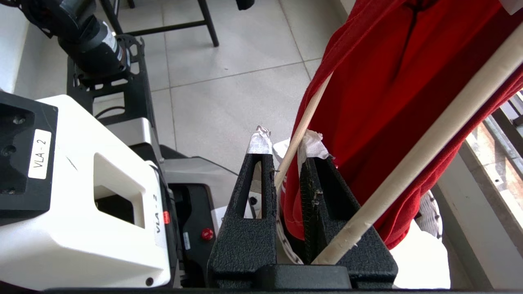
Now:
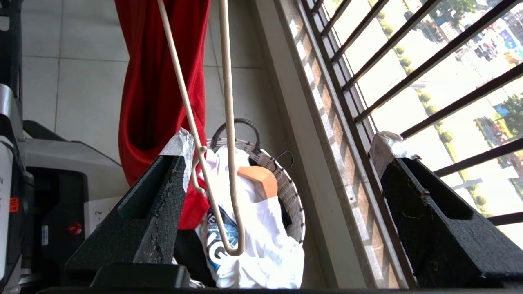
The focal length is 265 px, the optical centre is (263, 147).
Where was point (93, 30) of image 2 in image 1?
[190, 57]
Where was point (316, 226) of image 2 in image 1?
[448, 216]
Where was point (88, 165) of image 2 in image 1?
[209, 176]
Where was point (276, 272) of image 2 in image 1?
[416, 274]
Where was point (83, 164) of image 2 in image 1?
[205, 176]
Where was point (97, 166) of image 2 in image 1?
[216, 176]
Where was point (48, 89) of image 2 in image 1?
[166, 116]
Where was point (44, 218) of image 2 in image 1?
[184, 226]
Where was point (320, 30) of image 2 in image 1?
out of view
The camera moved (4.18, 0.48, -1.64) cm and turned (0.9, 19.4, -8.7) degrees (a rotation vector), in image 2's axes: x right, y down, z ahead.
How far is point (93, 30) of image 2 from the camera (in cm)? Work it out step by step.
Same point in image 1: (190, 57)
Lens distortion: small
Without the rotation = (190, 57) rotated by (-0.9, -19.4, 8.7) degrees = (98, 28)
Parallax in x = 98 − 93 = 5 px, too small to triangulate
Estimated depth ≈ 112.2 cm
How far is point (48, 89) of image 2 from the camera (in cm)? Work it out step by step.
Same point in image 1: (166, 116)
Lens distortion: small
Without the rotation = (166, 116) rotated by (-0.9, -19.4, 8.7) degrees = (53, 89)
Parallax in x = 53 − 48 = 5 px, too small to triangulate
Estimated depth ≈ 94.9 cm
